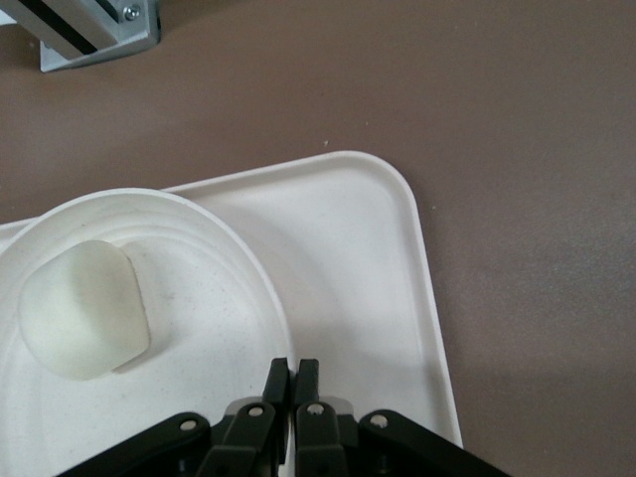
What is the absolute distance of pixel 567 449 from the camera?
0.512 feet

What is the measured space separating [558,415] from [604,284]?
59mm

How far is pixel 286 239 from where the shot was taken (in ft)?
0.637

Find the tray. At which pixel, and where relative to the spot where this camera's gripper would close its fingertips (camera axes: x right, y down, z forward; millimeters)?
(348, 248), offset (24, -55, 23)

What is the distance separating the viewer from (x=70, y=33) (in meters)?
0.222

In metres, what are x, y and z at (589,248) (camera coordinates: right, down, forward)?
(0.120, 0.004, 0.169)

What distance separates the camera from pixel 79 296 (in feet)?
0.565

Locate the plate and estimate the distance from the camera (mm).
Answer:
[199,298], 192 mm

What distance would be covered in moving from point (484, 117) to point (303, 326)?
0.447 feet

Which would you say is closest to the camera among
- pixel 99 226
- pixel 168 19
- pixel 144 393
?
pixel 144 393

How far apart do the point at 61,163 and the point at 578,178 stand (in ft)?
0.942

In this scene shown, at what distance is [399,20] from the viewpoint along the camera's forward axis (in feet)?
0.691

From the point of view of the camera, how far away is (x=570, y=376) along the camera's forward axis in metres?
0.161

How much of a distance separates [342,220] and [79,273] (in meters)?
0.128

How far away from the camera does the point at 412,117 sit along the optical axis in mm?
198

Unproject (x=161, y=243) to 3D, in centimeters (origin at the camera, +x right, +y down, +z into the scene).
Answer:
(-8.6, 0.2, 20.8)

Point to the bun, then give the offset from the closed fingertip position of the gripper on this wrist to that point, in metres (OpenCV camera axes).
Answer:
(84, 308), offset (-0.095, -0.029, 0.007)

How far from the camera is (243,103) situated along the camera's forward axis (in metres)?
0.219

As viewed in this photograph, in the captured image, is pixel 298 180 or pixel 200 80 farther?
pixel 200 80

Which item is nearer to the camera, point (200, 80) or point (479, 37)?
point (479, 37)
